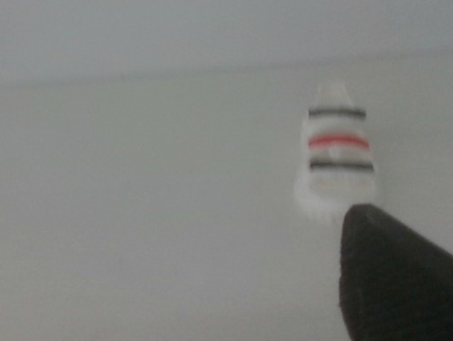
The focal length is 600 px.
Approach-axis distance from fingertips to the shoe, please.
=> 265 mm.
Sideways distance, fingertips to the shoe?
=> Right 127 mm.
